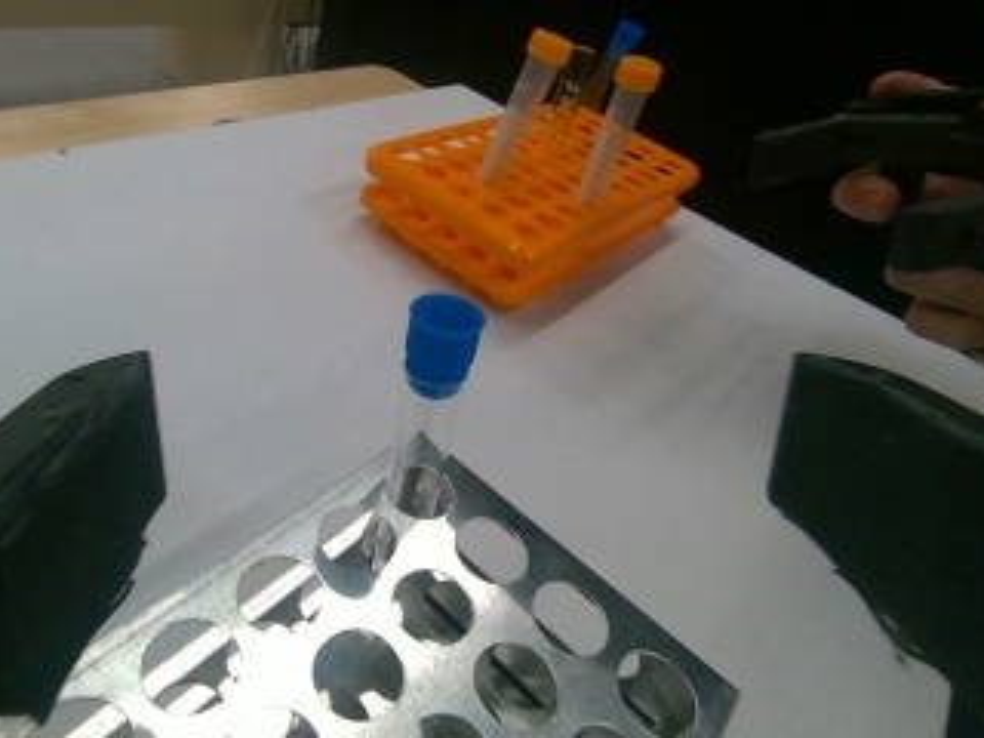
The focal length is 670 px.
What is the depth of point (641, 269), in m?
0.45
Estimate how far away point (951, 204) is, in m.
0.23
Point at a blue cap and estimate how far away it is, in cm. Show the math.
Position in the image: (447, 321)
Endpoints: (438, 399), (449, 295)
Size in pixels = sqrt((449 - 438)^2 + (399 - 295)^2) = 105 px
Actual size: about 2.3 cm
Depth = focal length * actual size / size in pixels = 670 * 2.3 / 105 = 14.7 cm
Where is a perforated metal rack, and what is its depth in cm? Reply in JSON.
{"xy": [385, 622], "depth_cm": 14.4}
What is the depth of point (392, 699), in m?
0.14
